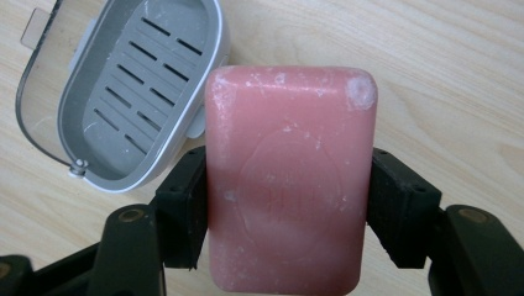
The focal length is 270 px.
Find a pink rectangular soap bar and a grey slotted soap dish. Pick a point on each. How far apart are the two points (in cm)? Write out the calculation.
Pink rectangular soap bar: pixel (289, 114), depth: about 7.7 cm
Grey slotted soap dish: pixel (151, 52), depth: about 16.1 cm
Offset across the image: about 8.8 cm
Depth offset = 16.1 - 7.7 = 8.4 cm
Distance = sqrt(offset across the image^2 + depth offset^2) = sqrt(8.8^2 + 8.4^2) = 12.2 cm
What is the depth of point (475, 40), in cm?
17.4
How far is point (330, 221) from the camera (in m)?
0.08
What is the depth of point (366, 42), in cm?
18.0
